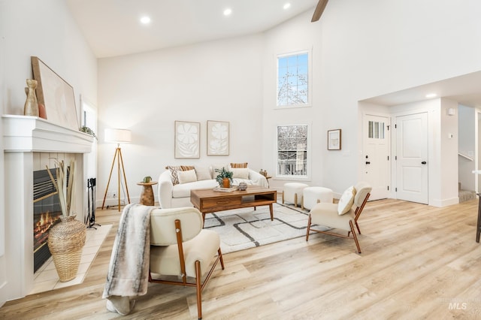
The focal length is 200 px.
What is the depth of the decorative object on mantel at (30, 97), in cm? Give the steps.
Edges: (31, 79), (31, 116)
Actual span ≈ 30.4 cm
Span in the image = 116 - 79 = 37 px
Distance from the camera = focal length × actual span / span in the image = 200 × 30.4 / 37 = 164.3 cm
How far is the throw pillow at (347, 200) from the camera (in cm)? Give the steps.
Edges: (353, 186), (339, 215)
Actual span ≈ 37.1 cm
Span in the image = √((353 - 339)² + (215 - 186)²) = 32 px
Distance from the camera = focal length × actual span / span in the image = 200 × 37.1 / 32 = 231.9 cm
